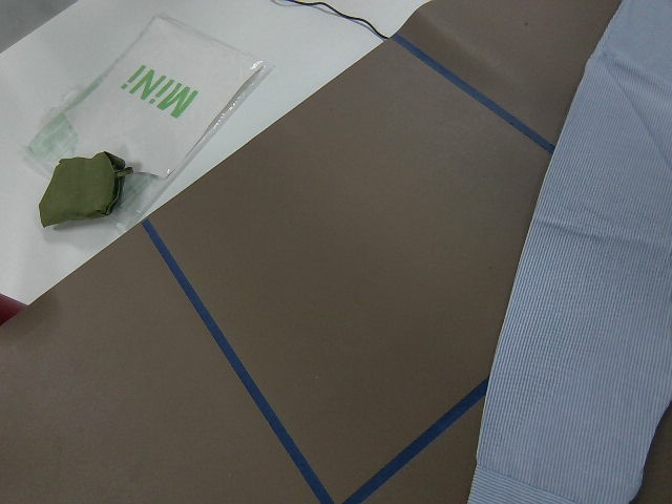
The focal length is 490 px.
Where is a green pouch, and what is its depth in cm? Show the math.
Position in the image: (85, 188)
Endpoints: (44, 194), (123, 180)
Apparent size = sqrt((123 - 44)**2 + (194 - 180)**2) = 80 px
Real size ~ 12.4 cm
Depth = focal length * real size / apparent size = 490 * 12.4 / 80 = 76.0 cm
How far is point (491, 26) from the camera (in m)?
0.61
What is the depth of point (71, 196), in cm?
72.7
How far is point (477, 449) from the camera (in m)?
0.42
